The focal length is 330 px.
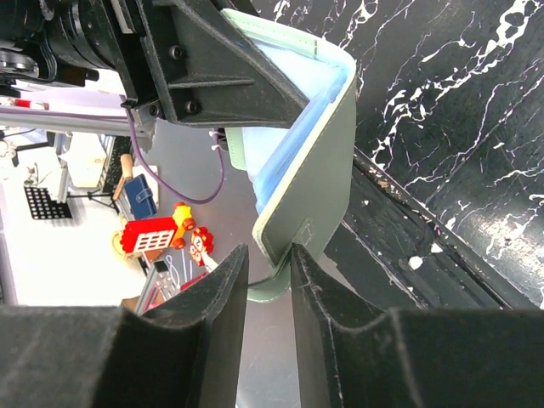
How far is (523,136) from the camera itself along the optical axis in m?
0.296

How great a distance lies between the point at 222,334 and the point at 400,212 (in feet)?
1.157

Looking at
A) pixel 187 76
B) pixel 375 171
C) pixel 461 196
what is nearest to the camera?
pixel 187 76

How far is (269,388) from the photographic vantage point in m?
0.562

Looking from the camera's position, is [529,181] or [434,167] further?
[434,167]

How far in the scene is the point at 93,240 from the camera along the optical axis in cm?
258.3

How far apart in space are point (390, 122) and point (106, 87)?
37.0cm

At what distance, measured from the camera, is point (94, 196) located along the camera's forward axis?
9.443ft

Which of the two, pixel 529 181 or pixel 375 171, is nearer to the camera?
pixel 529 181

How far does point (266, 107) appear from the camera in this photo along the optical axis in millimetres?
171

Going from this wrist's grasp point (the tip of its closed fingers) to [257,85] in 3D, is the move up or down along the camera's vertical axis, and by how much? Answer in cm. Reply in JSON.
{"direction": "up", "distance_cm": 8.0}

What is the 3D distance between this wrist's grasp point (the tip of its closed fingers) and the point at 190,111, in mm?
96

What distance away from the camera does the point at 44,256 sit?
2303 millimetres

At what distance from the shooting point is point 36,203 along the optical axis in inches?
99.57

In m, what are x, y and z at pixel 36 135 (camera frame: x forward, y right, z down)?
(2.001, -1.435, -0.436)

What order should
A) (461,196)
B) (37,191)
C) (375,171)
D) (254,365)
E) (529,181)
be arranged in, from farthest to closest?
(37,191), (254,365), (375,171), (461,196), (529,181)

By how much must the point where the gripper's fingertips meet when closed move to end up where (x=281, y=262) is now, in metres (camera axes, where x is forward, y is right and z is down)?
(-0.009, 0.005, 0.003)

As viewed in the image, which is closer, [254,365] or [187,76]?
[187,76]

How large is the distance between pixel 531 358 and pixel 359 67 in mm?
428

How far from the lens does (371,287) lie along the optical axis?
1.351ft

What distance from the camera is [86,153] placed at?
3.146 feet

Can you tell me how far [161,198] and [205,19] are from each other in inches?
27.04

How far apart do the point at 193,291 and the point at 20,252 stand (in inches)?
108.53

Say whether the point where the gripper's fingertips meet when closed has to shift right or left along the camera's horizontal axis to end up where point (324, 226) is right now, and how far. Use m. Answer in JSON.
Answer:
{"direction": "right", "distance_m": 0.028}

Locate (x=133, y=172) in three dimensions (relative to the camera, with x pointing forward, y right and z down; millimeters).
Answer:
(847, -353, -90)

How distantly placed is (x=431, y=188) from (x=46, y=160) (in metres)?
1.356

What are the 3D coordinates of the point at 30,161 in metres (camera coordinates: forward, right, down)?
(1.237, -0.910, -0.171)
